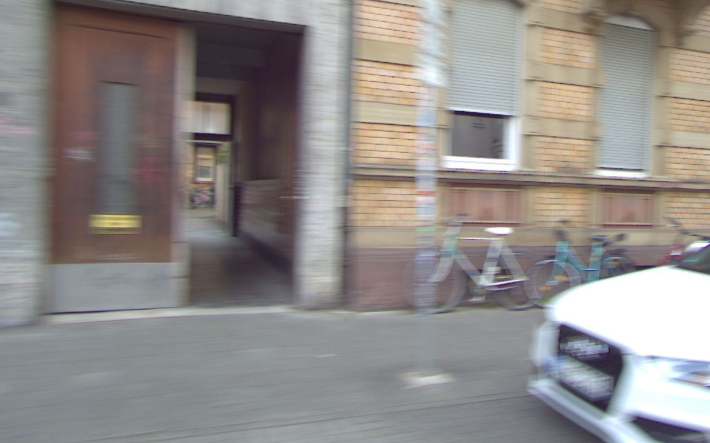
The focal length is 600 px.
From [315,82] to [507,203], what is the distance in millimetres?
2784

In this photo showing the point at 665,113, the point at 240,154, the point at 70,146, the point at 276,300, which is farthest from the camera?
the point at 240,154

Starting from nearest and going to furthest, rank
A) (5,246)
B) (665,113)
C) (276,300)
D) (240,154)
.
(5,246) → (276,300) → (665,113) → (240,154)

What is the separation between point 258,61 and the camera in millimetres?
11877

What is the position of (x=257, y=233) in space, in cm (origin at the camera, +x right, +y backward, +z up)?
(-186, -1202, -21)

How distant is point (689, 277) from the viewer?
3.88 meters

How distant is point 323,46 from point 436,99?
1466 millimetres

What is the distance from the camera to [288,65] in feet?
26.1

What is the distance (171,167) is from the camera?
6691mm

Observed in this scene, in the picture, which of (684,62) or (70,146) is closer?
(70,146)

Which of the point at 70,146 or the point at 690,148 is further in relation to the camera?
the point at 690,148

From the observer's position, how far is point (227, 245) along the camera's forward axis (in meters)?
13.1

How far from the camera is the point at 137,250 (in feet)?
21.7

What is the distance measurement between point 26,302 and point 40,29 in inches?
97.6

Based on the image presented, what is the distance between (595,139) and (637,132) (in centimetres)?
78

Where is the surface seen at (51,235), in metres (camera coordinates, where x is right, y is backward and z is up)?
(-2.98, -6.39, -0.12)

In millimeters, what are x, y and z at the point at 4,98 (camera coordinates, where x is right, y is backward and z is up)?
(-3126, -5828, 1077)

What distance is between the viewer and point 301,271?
6726 millimetres

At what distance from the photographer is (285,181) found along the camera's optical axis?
8120 millimetres

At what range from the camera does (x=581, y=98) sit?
7.59 m

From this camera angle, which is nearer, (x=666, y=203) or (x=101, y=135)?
(x=101, y=135)

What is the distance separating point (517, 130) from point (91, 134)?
4878 millimetres

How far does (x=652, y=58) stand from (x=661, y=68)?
184 mm
